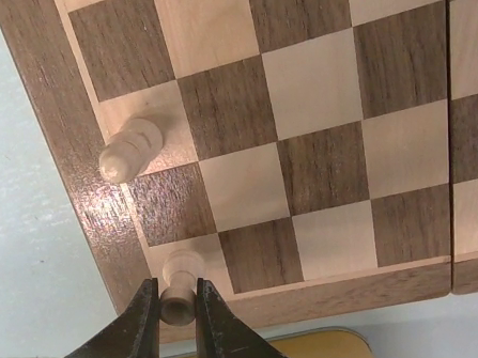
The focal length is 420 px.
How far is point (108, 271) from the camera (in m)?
0.185
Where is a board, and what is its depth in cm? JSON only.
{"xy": [295, 95], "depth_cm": 14.5}
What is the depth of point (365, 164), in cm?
15.2
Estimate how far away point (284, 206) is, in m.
0.163
